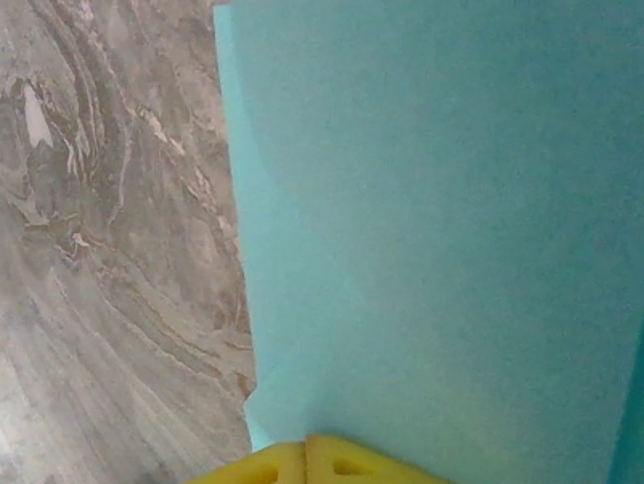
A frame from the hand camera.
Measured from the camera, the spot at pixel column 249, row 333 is 10.6 cm away.
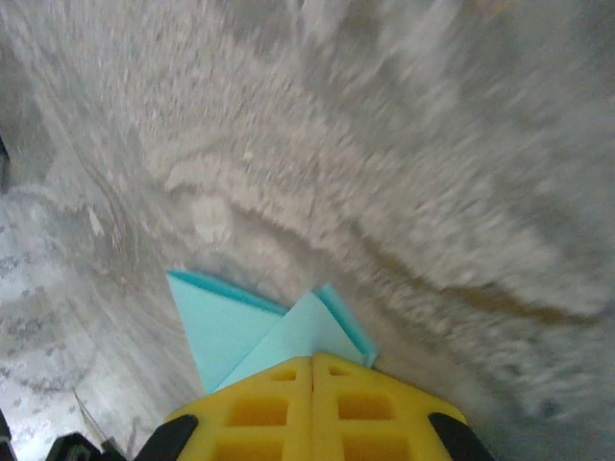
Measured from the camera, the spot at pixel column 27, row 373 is 63.8 cm away.
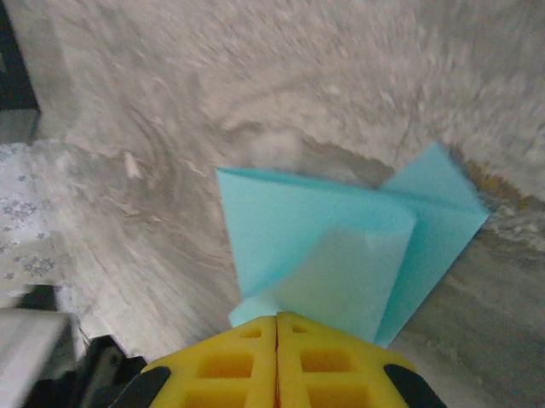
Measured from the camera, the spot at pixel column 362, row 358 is 6.6 cm away.
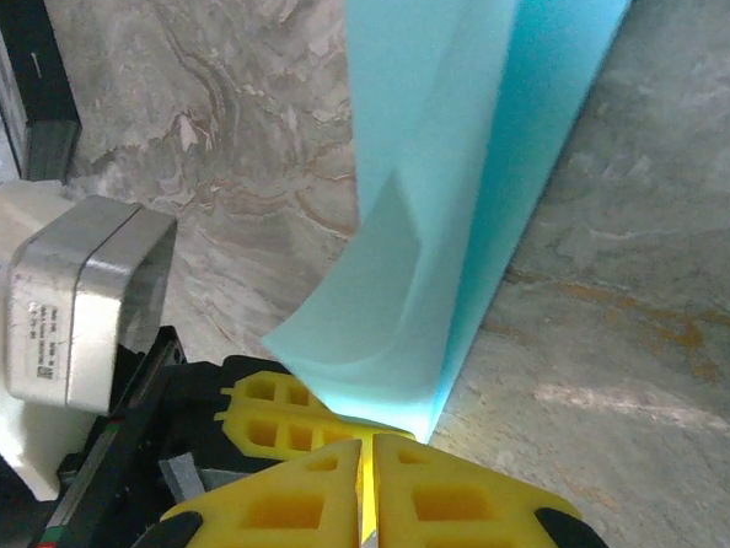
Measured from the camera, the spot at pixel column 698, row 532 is 9.8 cm away.
